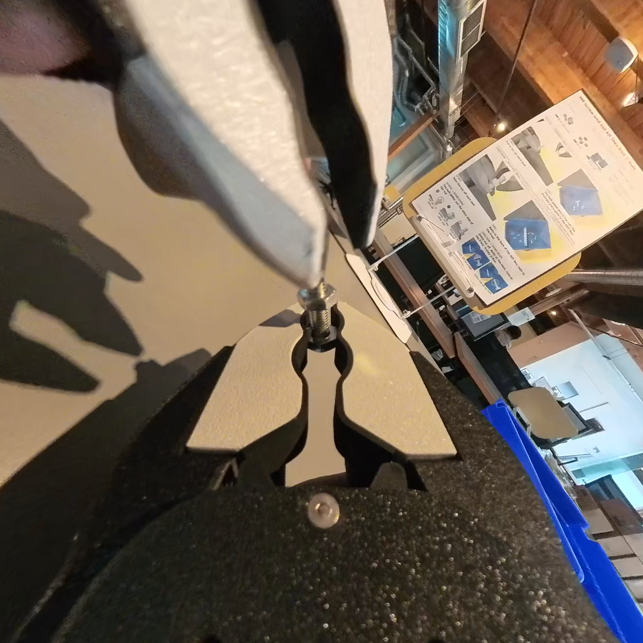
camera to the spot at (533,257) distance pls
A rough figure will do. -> 56 cm
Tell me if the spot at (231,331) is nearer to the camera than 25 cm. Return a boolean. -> true
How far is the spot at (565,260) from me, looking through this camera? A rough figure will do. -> 55 cm
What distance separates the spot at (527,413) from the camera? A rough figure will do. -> 173 cm
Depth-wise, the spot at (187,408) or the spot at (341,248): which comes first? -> the spot at (187,408)
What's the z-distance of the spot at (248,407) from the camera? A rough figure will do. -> 7 cm
